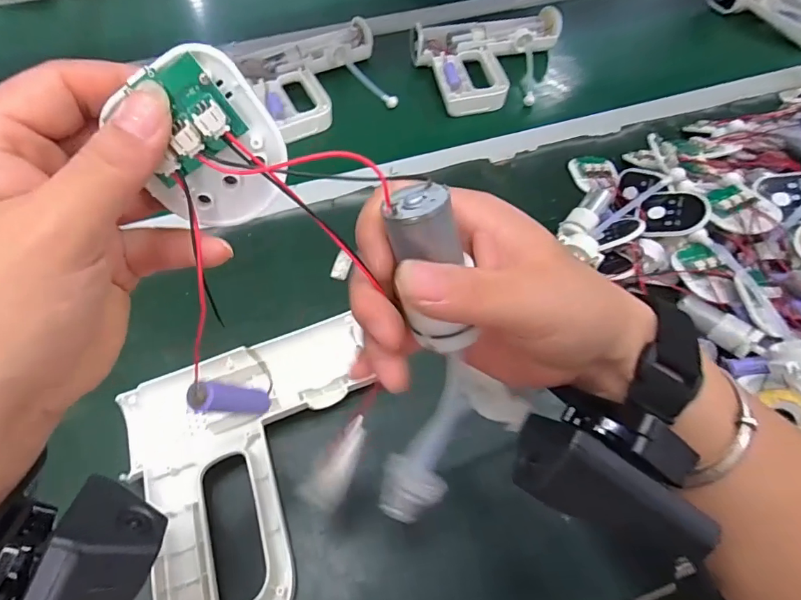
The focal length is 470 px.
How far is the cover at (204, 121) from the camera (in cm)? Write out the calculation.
Edge pixels: (146, 65), (253, 218)
Physical size ~ 6.2 cm
Size in pixels = sqrt((253 - 146)**2 + (218 - 65)**2) = 187 px
Distance from the camera = focal length * physical size / size in pixels = 470 * 6.2 / 187 = 15.6 cm
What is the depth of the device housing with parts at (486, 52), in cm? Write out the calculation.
Edge pixels: (412, 58), (560, 36)
Physical size ~ 20.9 cm
Size in pixels = sqrt((560 - 412)**2 + (58 - 36)**2) = 150 px
Distance from the camera = focal length * physical size / size in pixels = 470 * 20.9 / 150 = 65.5 cm
